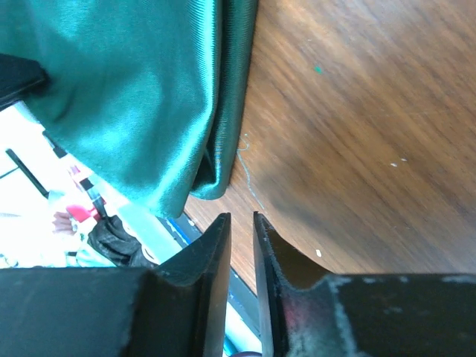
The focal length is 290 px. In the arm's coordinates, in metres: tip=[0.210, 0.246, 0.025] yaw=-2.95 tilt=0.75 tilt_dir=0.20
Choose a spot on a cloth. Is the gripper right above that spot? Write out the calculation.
Cloth: pixel (143, 100)
Spot straight below the gripper: (264, 197)
Gap right in the picture ≈ -0.061 m
Gap up in the picture ≈ 0.044 m
Picture right, in the arm's axes = (cos(yaw), sin(yaw)) = (cos(-2.95), sin(-2.95)) = (-0.982, -0.190)
Picture up, in the arm's axes = (-sin(yaw), cos(yaw)) = (0.190, -0.982)
Move = gap right · picture right + gap up · picture up = -0.061 · (-0.982, -0.190) + 0.044 · (0.190, -0.982) = (0.068, -0.032) m
New position = tip + move = (0.210, 0.246) + (0.068, -0.032) = (0.278, 0.214) m
Distance to move = √(0.068² + (-0.032)²) = 0.075 m
Lined up (within 0.02 m)? 0.075 ≥ 0.02, so no
